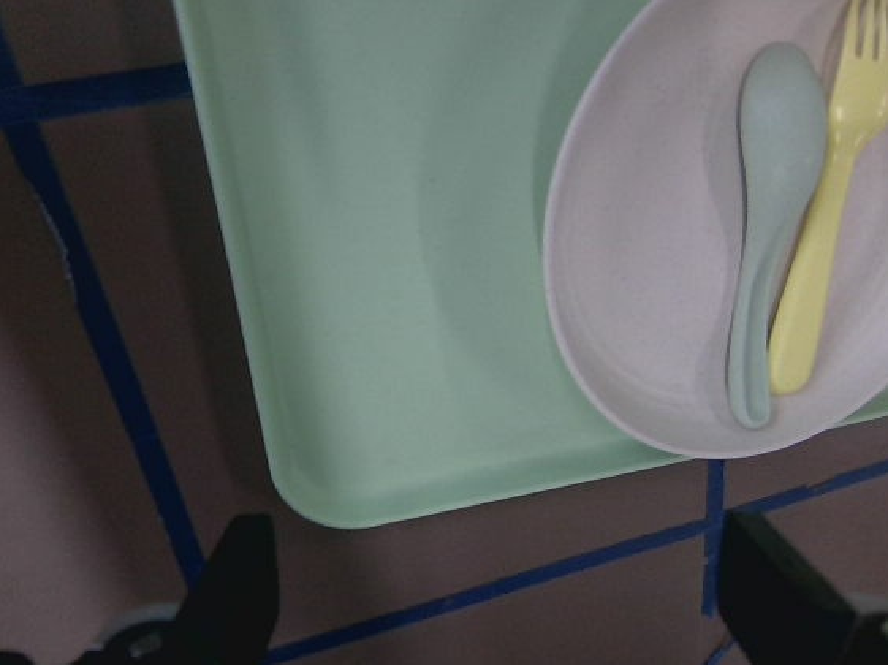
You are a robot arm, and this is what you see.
Operator: What is the separation between the fingertips and the yellow fork near (869, 68) (meters)? Answer in a sentence.
Robot: The gap is 0.234 m.
Operator: Is the spoon near (782, 103) located at the right of the gripper, in this picture?
Robot: Yes
Operator: How far should I advance the hand so its fingertips are level with the spoon near (782, 103) (meters)? Tell me briefly.
Robot: Looks like 0.145 m.
